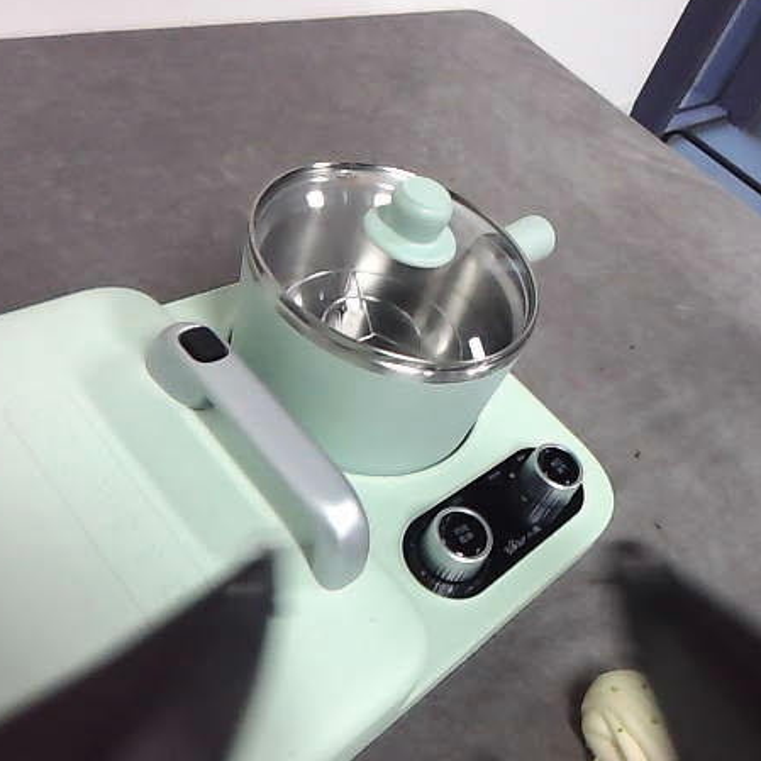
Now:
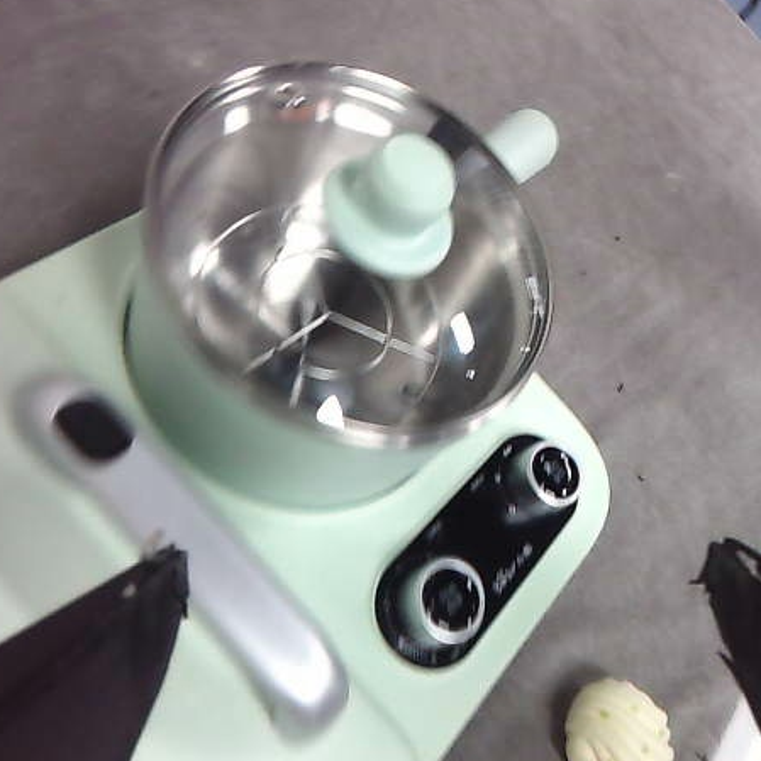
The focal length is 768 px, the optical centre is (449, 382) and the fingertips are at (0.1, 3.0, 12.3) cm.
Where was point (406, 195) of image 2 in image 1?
[420, 207]
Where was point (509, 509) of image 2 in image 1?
[521, 499]
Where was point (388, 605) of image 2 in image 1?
[414, 548]
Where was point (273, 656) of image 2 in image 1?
[316, 493]
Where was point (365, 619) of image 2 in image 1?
[393, 551]
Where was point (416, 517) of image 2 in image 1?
[441, 490]
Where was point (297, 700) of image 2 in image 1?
[331, 528]
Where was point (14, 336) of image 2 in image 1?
[154, 316]
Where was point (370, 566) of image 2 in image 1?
[401, 516]
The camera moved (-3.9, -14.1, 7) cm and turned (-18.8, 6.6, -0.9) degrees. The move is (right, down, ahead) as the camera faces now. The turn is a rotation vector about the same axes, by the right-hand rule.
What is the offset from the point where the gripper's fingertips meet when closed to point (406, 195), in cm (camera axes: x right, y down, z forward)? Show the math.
In image 1: (420, 207)
Lens distortion: small
Corrected for the turn = (420, 207) rotated by (18.8, -6.6, 0.9) degrees = (324, -97)
Shift in y = -97 - 195 = -292 px
Pixels from centre = -97 - 382 = -479 px
Depth = (focal length * move down - pixels from centre * move ahead) / shift = (768 * (-14.1) - (-479) * 7) / (-292) = (-10828.8 - (-3353)) / (-292) = -7475.8 / (-292) = 25.6 cm
Right of the camera = (x - centre x) * depth / focal length = (406 - 449) * 25.6 / 768 = -1.4 cm
Down from the camera = (y - centre y) * depth / focal length = (195 - 382) * 25.6 / 768 = -6.2 cm
From the fingertips = (right, down, depth) - fingertips = (-1.4, -6.2, 25.6) - (0.1, 3.0, 12.3) = (-1.5, -9.2, 13.3) cm
Would closing now pinch that exact spot? no
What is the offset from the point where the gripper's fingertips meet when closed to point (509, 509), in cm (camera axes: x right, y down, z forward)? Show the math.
In image 1: (521, 499)
Lens distortion: small
Corrected for the turn = (521, 499) rotated by (18.8, -6.6, 0.9) degrees = (432, 245)
Shift in y = 245 - 509 = -264 px
Pixels from centre = 245 - 382 = -137 px
Depth = (focal length * move down - pixels from centre * move ahead) / shift = (768 * (-14.1) - (-137) * 7) / (-264) = (-10828.8 - (-959)) / (-264) = -9869.8 / (-264) = 37.4 cm
Right of the camera = (x - centre x) * depth / focal length = (509 - 449) * 37.4 / 768 = 2.9 cm
Down from the camera = (y - centre y) * depth / focal length = (509 - 382) * 37.4 / 768 = 6.2 cm
From the fingertips = (right, down, depth) - fingertips = (2.9, 6.2, 37.4) - (0.1, 3.0, 12.3) = (2.8, 3.2, 25.1) cm
Would closing now pinch that exact spot? no
